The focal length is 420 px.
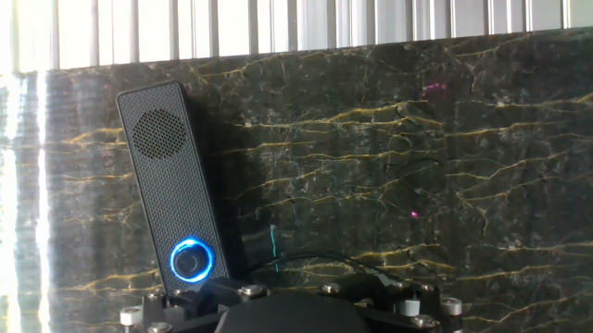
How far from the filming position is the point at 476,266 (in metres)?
0.410

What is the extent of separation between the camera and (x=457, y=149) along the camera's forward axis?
41.3cm

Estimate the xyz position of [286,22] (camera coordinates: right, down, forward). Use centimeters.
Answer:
(-1.2, -14.1, 42.2)

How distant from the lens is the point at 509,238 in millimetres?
410

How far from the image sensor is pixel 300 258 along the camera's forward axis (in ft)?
1.360

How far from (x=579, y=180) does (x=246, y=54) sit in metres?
0.350

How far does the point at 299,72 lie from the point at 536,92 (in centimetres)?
23.4

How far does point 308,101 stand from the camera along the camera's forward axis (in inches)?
16.45

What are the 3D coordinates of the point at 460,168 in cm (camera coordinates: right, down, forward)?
(15.8, 0.6, 41.3)

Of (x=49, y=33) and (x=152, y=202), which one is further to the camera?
(x=49, y=33)

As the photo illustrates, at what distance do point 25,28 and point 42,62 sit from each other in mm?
40

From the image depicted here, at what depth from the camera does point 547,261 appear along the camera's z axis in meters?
0.408

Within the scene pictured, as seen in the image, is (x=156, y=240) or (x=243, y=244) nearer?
(x=156, y=240)

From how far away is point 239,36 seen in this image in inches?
16.64

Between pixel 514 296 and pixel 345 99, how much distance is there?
253 mm

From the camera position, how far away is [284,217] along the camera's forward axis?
416 millimetres

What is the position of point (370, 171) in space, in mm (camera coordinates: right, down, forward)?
(71, 9, 415)

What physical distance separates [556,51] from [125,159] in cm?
44.1

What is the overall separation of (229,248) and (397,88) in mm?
230

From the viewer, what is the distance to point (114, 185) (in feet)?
1.378
